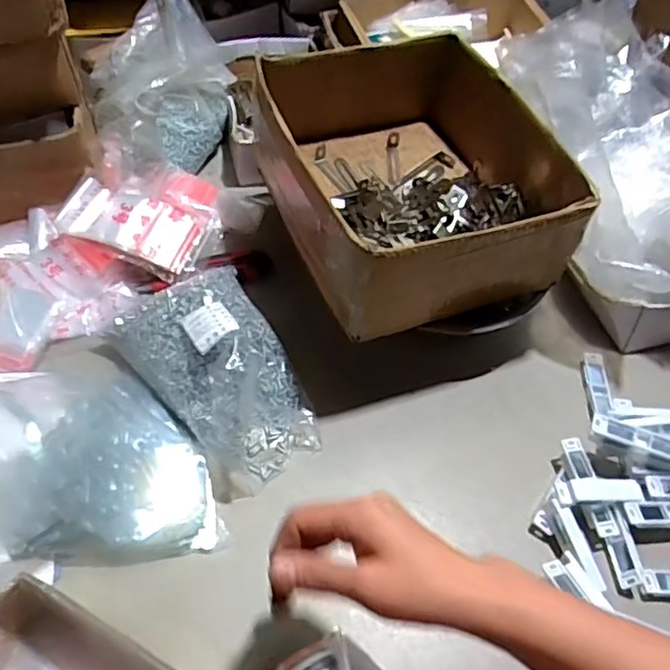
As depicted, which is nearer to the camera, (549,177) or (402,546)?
(402,546)

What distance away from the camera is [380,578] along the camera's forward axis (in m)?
0.373

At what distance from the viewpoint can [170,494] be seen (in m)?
0.543

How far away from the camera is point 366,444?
62.8cm

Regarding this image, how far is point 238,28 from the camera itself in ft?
2.976

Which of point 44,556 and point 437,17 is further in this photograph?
point 437,17

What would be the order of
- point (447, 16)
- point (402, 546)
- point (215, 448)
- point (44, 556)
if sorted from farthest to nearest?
point (447, 16) > point (215, 448) > point (44, 556) > point (402, 546)

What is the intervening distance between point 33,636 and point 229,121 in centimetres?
63.3

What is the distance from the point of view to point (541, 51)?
2.411 feet

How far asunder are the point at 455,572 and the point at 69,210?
1.818 feet

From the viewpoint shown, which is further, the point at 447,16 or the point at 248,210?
the point at 447,16

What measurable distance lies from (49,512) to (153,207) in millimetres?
345

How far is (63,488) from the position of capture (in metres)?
0.543

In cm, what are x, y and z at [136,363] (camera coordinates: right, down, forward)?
(-19.3, 2.7, 61.9)

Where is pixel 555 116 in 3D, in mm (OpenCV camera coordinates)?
(239, -238, 692)

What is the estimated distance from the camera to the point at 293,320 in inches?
27.87

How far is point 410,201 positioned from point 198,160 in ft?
1.012

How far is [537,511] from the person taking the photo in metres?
0.586

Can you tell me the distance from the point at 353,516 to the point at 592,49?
571 millimetres

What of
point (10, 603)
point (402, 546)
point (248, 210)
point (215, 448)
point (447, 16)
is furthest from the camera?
point (447, 16)

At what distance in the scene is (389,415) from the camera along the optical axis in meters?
0.660

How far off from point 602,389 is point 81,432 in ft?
1.703

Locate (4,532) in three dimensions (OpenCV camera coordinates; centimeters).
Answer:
(-27.1, 16.2, 52.2)
